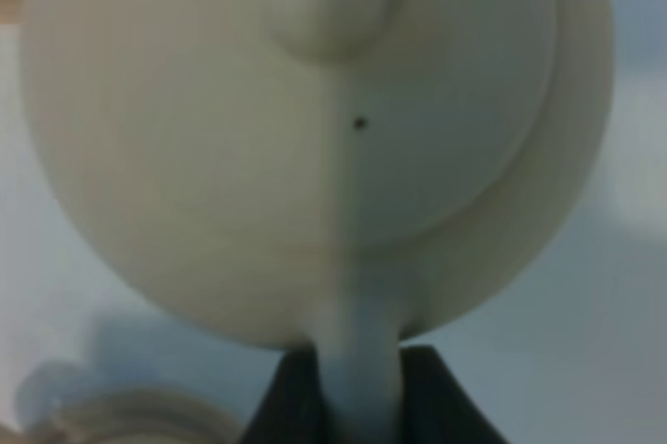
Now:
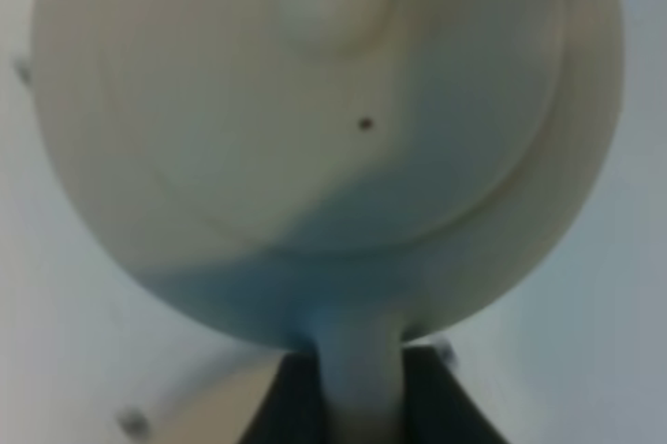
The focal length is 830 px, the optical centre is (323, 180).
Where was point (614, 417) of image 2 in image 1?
out of view
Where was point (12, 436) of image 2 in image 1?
out of view
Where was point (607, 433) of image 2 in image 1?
out of view
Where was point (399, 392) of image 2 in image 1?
on the gripper
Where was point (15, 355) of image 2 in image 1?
out of view
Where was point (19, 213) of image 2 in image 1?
out of view
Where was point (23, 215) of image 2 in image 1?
out of view
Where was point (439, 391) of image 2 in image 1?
on the gripper
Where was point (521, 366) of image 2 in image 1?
out of view
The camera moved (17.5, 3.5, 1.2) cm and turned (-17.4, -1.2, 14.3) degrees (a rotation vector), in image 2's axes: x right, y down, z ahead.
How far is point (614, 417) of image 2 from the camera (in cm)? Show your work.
In image 1: out of view, so can't triangulate
Depth ≈ 27.6 cm
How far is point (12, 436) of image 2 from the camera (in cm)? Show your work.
In image 1: out of view, so can't triangulate
Depth ≈ 23.7 cm
